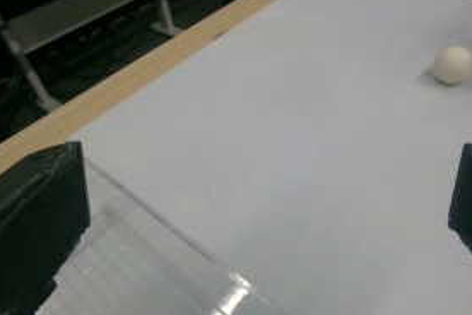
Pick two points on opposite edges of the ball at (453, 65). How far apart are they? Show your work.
Real span ≈ 4.2 cm
Opposite edges: (453, 45), (453, 84)
Span in the image = 84 − 45 = 39 px
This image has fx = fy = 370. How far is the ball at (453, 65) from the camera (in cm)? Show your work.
Depth = focal length × real span / span in the image = 370 × 4.2 / 39 = 39.8 cm
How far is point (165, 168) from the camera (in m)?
0.38
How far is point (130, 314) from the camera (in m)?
0.27
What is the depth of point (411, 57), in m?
0.46
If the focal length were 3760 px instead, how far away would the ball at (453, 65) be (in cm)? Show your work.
Depth = focal length × real span / span in the image = 3760 × 4.2 / 39 = 404.9 cm
